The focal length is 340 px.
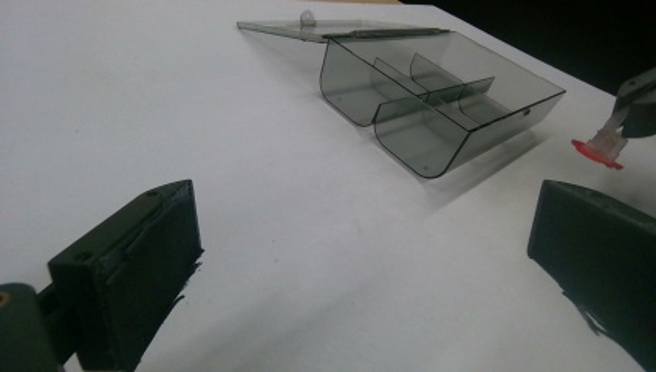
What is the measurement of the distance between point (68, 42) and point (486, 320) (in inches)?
12.18

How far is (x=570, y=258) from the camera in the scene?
6.7 cm

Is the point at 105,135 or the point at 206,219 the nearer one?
the point at 206,219

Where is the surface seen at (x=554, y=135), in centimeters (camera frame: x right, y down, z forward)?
(22.6, -5.0, 33.2)

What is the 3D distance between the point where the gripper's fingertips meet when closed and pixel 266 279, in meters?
0.059

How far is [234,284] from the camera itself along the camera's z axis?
136mm

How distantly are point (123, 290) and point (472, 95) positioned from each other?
13.03 inches

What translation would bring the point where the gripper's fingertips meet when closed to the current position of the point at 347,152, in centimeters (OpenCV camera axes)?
(0.3, -2.4, 11.0)

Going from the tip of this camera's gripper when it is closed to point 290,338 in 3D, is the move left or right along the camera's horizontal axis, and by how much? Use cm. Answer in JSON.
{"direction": "left", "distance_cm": 2.4}

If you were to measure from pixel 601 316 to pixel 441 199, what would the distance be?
15.3 cm

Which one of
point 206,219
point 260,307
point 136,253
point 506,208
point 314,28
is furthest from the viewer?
point 314,28

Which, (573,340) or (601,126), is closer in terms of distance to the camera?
(573,340)

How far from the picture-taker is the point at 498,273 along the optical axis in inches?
7.00

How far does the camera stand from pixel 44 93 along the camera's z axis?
18.8cm

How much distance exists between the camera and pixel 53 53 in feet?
0.712

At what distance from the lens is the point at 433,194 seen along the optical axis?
21.2 cm

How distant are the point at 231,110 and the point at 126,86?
67 mm

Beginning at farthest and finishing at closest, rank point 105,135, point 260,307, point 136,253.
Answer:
1. point 105,135
2. point 260,307
3. point 136,253

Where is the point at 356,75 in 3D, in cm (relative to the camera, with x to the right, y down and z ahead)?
(1.9, -7.6, 23.0)

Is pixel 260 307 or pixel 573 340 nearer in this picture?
pixel 260 307

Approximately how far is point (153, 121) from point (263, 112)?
0.069 metres

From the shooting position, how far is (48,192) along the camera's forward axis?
5.65 inches

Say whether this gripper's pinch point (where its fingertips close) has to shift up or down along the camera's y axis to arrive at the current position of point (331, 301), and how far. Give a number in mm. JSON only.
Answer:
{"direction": "down", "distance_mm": 47}

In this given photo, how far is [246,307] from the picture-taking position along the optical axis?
13.0 cm

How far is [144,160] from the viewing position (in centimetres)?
17.1

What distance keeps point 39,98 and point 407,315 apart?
0.224 m

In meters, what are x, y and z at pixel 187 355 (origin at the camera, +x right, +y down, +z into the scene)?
(-0.047, 0.057, 0.113)
